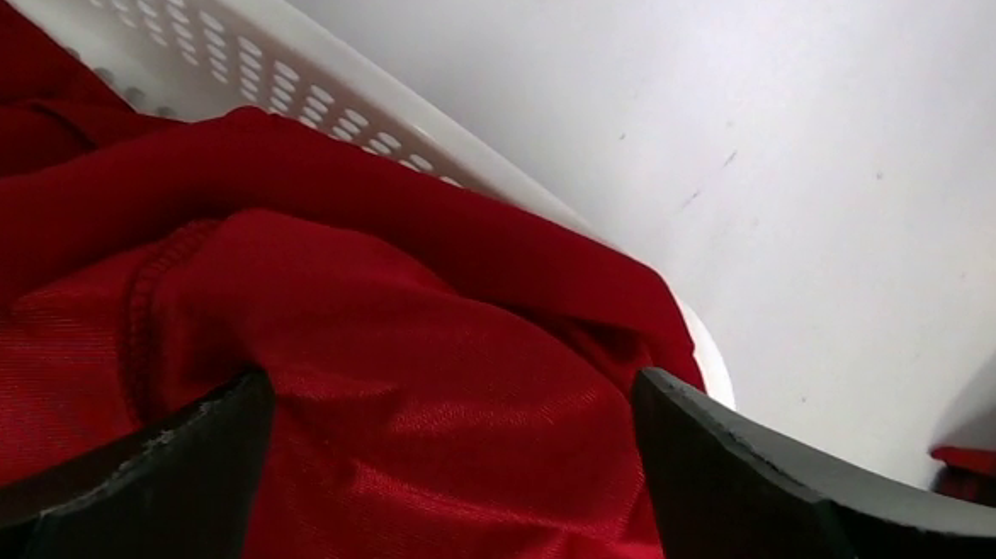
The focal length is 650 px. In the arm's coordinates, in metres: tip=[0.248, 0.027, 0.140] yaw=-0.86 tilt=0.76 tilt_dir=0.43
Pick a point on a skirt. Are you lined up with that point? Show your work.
Skirt: pixel (418, 456)
Spot straight below the gripper: (453, 380)
Gap right in the picture ≈ -0.010 m
Gap up in the picture ≈ -0.014 m
Picture right, in the arm's axes = (cos(yaw), sin(yaw)) = (cos(-0.86), sin(-0.86)) = (0.652, -0.758)
Picture up, in the arm's axes = (-sin(yaw), cos(yaw)) = (0.758, 0.652)
Move = gap right × picture right + gap up × picture up = -0.010 × (0.652, -0.758) + (-0.014) × (0.758, 0.652) = (-0.017, -0.002) m
New position = tip + move = (0.248, 0.027) + (-0.017, -0.002) = (0.231, 0.025) m
Distance to move = √((-0.017)² + (-0.002)²) = 0.017 m
Lined up (within 0.02 m)? 0.017 < 0.02, so yes
